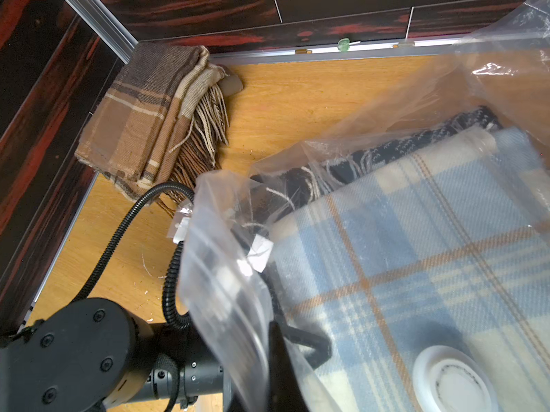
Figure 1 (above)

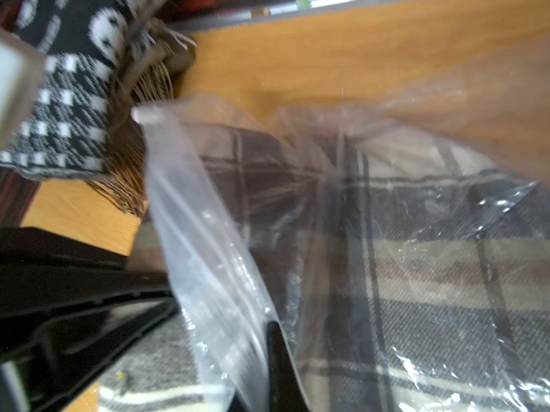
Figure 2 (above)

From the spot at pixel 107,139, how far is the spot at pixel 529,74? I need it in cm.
45.9
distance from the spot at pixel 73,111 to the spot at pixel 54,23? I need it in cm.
12.2
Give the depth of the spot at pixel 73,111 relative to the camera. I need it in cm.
26.7
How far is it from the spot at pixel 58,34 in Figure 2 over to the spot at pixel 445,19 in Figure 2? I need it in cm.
47.2
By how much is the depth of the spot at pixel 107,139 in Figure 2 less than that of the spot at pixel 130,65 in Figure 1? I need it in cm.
16.0
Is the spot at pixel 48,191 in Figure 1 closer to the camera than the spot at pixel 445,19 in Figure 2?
No.
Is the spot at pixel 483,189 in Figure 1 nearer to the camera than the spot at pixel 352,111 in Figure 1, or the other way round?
spot at pixel 483,189 in Figure 1
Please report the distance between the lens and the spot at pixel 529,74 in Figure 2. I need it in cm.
23.2
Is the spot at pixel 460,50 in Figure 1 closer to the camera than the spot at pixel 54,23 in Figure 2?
No.
